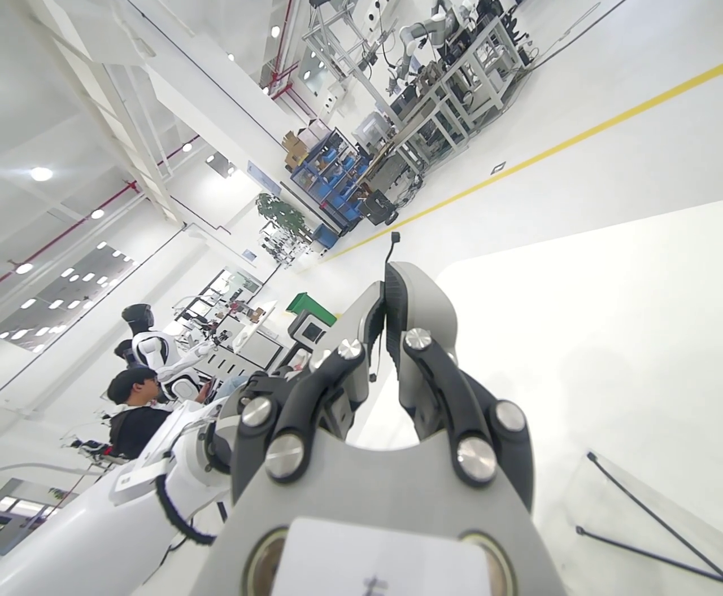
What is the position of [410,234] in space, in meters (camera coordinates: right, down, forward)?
(0.308, -0.489, 2.796)

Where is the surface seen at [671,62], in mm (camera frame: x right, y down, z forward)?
(1710, -1279, 1470)

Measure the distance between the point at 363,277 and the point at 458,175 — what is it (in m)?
1.59

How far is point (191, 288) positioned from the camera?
18.614 feet

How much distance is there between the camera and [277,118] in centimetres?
411.7

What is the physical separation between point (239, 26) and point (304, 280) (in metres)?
4.71

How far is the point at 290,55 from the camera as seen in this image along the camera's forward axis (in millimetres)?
5608

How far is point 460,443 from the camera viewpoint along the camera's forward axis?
60mm

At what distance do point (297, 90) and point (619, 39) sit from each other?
237.21 inches

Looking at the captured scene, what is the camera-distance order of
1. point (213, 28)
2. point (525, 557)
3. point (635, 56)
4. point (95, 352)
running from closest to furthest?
point (525, 557)
point (635, 56)
point (213, 28)
point (95, 352)

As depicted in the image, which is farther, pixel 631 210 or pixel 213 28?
pixel 213 28

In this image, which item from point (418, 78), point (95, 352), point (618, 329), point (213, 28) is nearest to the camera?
point (618, 329)

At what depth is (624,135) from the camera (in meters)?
1.41

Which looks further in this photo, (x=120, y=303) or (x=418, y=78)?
(x=120, y=303)

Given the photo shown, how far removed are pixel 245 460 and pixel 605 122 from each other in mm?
2327

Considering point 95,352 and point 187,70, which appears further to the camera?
point 95,352

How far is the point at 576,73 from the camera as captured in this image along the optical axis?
2.29 m

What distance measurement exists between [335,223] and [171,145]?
13.790 feet

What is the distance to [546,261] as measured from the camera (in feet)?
1.26

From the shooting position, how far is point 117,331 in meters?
5.12

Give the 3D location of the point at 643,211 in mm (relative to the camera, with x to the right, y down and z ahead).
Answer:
(1099, -285, 1065)

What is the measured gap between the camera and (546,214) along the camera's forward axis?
146.1 cm

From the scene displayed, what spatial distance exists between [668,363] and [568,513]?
0.493ft
